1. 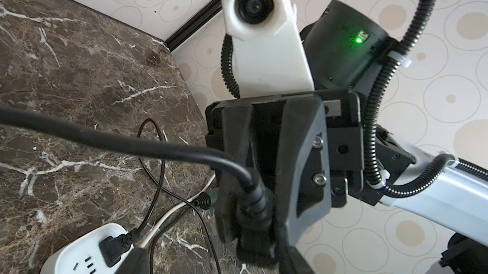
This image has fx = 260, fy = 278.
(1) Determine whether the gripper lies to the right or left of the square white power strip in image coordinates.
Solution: right
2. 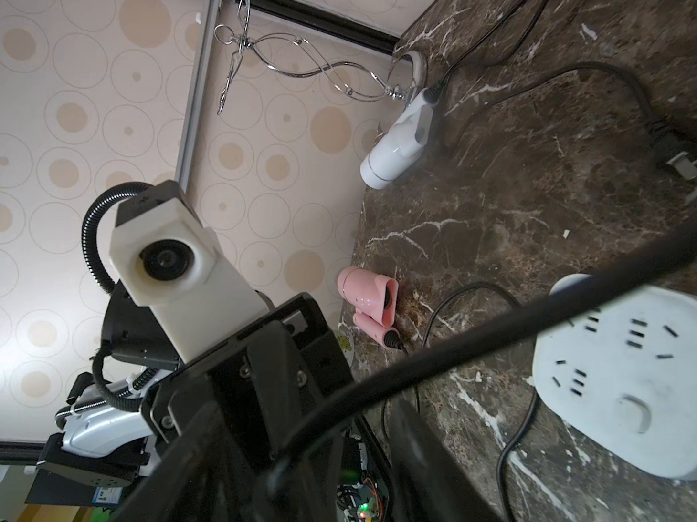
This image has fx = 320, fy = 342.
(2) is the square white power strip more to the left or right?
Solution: right
